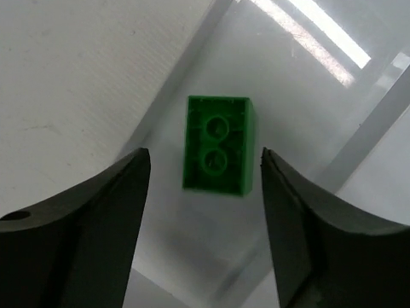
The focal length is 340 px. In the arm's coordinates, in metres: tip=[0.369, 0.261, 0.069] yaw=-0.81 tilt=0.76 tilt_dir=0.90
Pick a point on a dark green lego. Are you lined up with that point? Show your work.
Dark green lego: at (219, 143)
Where the gripper would land if lowered vertically: (211, 148)
Offset right in the picture ≈ 0.004 m
Offset up in the picture ≈ 0.002 m
Picture right, in the arm's axes = (cos(yaw), sin(yaw)) = (cos(-0.81), sin(-0.81)) = (0.689, -0.724)
Picture up, in the arm's axes = (-sin(yaw), cos(yaw)) = (0.724, 0.689)
Move = offset right × picture right + offset up × picture up = 0.004 × (0.689, -0.724) + 0.002 × (0.724, 0.689) = (0.004, -0.002) m
Goal = tip + move = (0.369, 0.261) + (0.004, -0.002) = (0.373, 0.259) m
Length of the move = √(0.004² + (-0.002)²) = 0.004 m
Lined up (within 0.02 m)? 0.004 < 0.02, so yes
